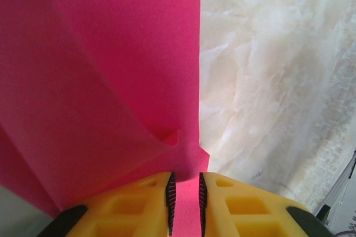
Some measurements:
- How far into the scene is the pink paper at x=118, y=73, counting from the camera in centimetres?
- Estimated at 6.7 centimetres.
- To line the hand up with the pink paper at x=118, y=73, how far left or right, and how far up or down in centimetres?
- 2.0 centimetres to the left and 4.9 centimetres up to line up with the pink paper at x=118, y=73.
